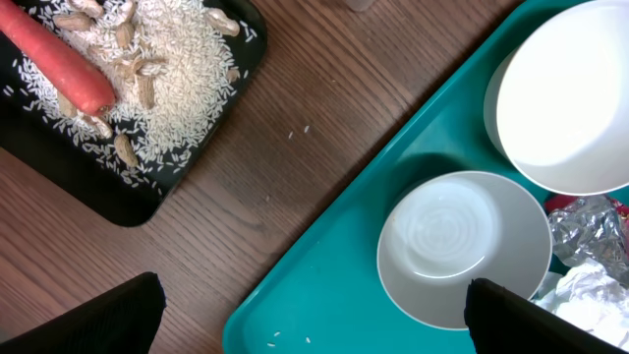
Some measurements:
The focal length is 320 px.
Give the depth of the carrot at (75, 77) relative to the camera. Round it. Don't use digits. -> twenty-three centimetres
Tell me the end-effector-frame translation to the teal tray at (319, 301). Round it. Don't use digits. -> zero centimetres right, fifteen centimetres down, fourteen centimetres forward
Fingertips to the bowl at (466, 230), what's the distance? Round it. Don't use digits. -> twenty-one centimetres
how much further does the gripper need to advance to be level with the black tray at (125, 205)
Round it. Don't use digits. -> fifteen centimetres
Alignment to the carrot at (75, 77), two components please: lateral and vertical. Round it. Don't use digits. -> seventeen centimetres left, four centimetres up
